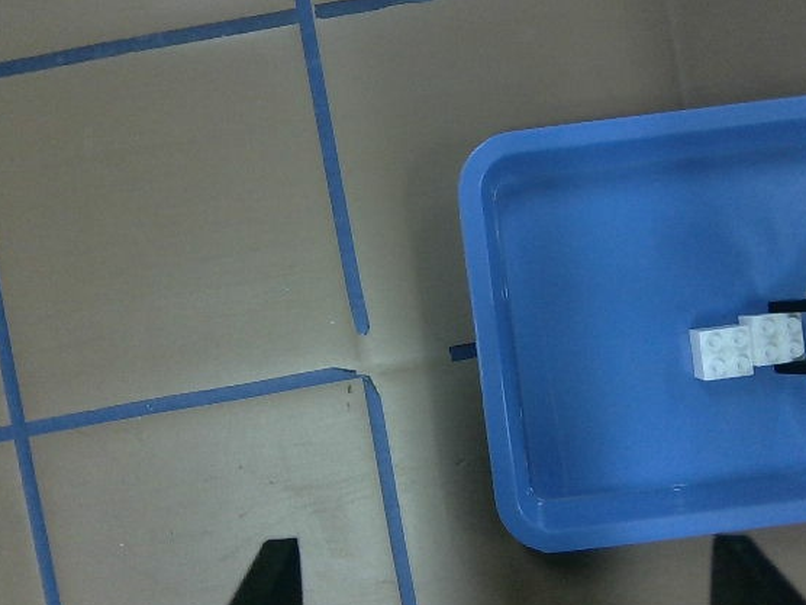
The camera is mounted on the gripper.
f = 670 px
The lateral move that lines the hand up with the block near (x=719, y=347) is 15.5 centimetres right.
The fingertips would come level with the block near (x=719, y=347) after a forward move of 27.1 centimetres.
